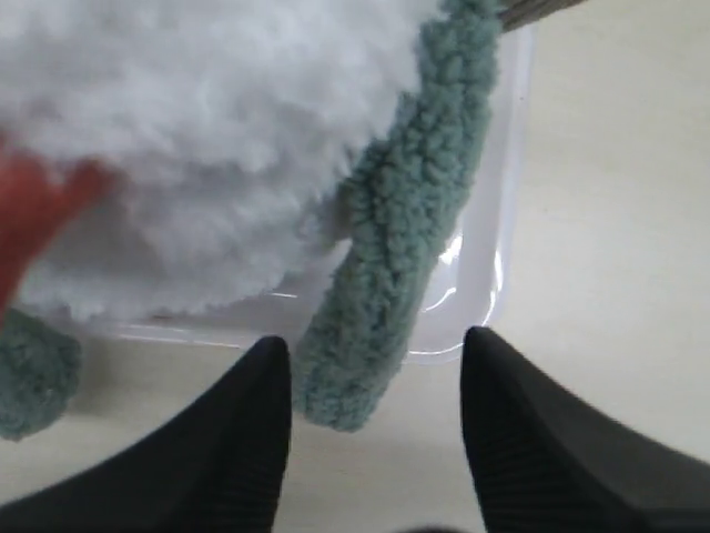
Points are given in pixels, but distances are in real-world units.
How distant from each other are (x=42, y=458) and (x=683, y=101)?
0.305 meters

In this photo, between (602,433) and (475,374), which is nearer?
(602,433)

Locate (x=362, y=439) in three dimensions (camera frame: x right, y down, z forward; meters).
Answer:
(0.003, 0.076, 0.214)

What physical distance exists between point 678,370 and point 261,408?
217 mm

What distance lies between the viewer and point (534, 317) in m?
0.233

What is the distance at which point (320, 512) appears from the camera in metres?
0.208

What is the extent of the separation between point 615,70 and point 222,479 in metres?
0.250

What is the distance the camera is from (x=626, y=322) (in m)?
0.241

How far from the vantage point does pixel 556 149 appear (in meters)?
0.243

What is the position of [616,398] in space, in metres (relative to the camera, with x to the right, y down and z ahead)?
(0.113, 0.066, 0.237)

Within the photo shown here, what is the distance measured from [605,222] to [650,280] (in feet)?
0.108

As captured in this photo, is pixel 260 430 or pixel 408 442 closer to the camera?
pixel 260 430

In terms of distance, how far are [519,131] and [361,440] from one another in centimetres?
14.6

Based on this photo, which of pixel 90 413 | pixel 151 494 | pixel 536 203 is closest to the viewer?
pixel 151 494

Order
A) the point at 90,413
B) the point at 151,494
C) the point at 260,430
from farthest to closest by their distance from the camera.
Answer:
the point at 90,413, the point at 260,430, the point at 151,494

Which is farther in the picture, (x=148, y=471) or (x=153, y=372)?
(x=153, y=372)

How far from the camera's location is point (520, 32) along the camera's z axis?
246 millimetres

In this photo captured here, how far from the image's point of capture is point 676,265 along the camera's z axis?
0.815ft

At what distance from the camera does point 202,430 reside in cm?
7.8

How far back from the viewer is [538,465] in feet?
0.265

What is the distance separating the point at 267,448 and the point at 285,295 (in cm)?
11.1

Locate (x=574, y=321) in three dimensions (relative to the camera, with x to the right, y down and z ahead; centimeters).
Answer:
(9.5, 3.3, 23.7)

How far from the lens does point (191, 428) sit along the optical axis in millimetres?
78
